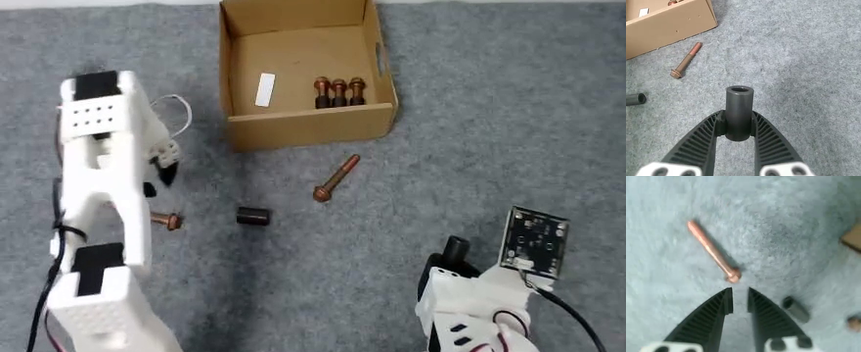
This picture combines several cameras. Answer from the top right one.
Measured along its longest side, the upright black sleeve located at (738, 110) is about 4.2 cm.
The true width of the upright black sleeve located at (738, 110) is 2.0 cm.
